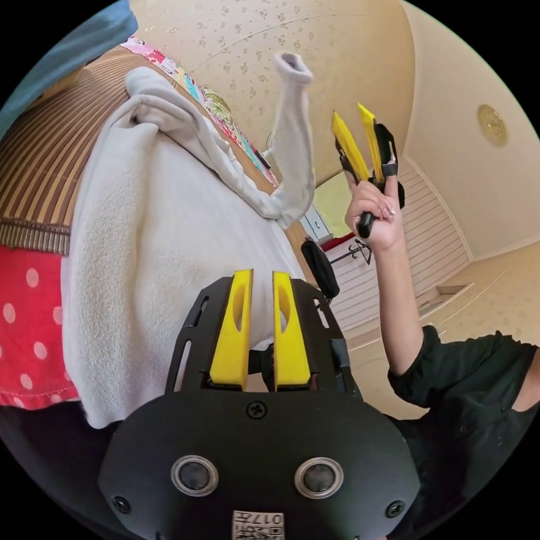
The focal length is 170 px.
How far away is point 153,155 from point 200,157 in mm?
134

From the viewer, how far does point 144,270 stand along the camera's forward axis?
0.360 feet

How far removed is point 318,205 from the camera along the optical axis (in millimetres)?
2616

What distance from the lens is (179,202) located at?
18.1cm

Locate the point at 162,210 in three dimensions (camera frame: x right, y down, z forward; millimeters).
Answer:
(-109, -61, 150)

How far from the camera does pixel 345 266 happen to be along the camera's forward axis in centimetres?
274.1

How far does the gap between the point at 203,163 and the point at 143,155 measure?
197mm

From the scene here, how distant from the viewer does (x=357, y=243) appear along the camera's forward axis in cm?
256.1

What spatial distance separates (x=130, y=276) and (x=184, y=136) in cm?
28.1

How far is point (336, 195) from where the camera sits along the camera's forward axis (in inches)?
98.97

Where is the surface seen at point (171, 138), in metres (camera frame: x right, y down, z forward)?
(-0.169, -0.232, 0.220)

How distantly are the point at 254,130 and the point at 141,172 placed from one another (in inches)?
77.32

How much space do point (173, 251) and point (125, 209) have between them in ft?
0.205

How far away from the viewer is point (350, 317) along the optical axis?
2.688 m

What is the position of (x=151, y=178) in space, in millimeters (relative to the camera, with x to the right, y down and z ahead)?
(-129, -102, 148)

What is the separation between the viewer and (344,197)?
2470 mm

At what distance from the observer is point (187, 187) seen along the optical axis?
209 mm
